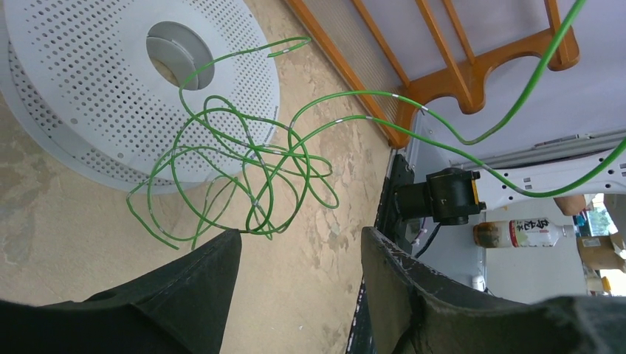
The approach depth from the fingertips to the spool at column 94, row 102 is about 3.3 in.
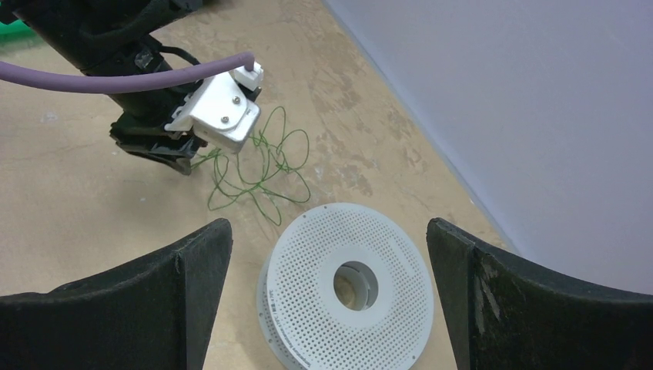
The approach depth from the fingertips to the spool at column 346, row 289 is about 3.2 in.
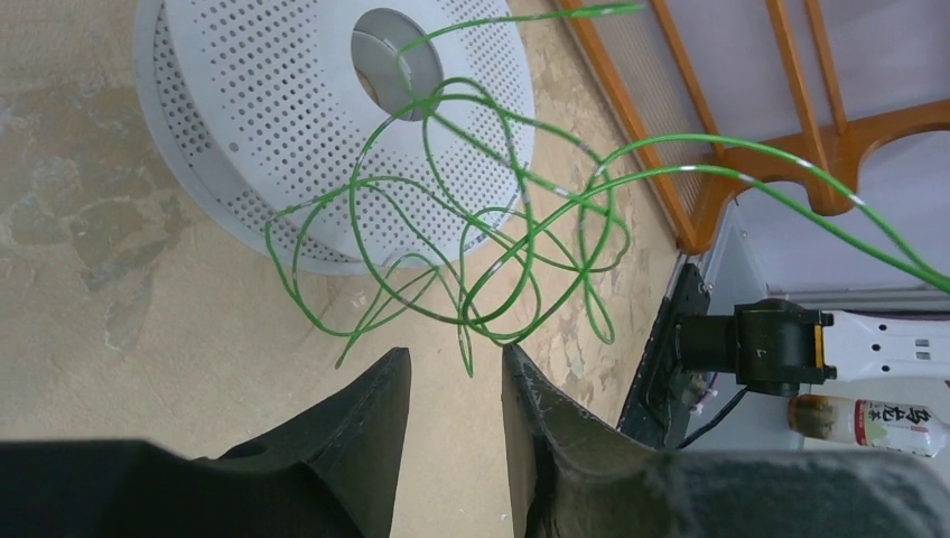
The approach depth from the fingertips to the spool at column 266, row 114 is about 3.5 in.
